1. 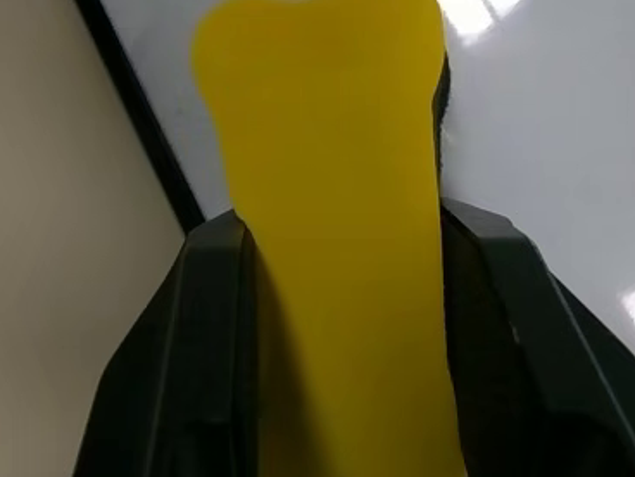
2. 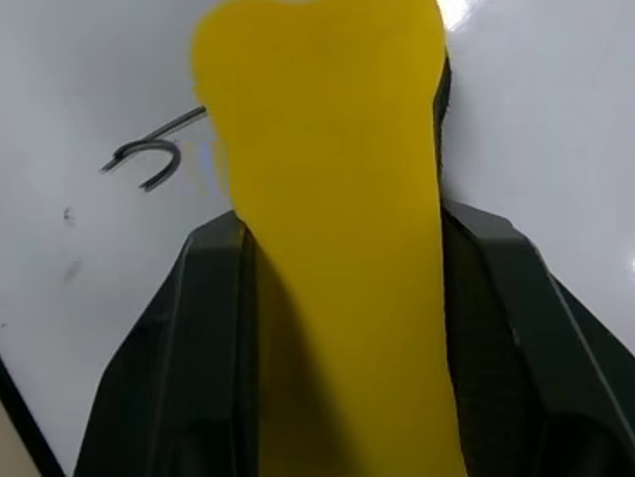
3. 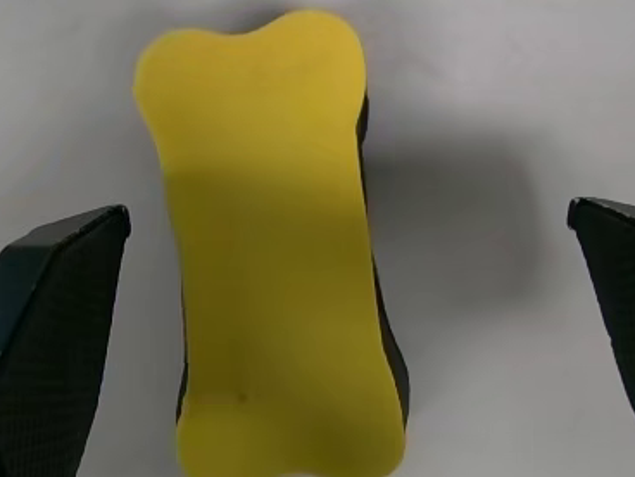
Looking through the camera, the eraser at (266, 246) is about 0.103 metres away.
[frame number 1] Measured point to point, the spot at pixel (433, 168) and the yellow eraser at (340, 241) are 0.015 metres apart.
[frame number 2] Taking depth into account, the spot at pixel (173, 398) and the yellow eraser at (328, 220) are 0.032 metres apart.
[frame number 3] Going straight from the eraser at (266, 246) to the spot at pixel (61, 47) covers 0.058 metres.
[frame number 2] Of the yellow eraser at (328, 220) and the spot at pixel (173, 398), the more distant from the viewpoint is the yellow eraser at (328, 220).
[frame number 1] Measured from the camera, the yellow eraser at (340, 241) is 0.086 metres away.
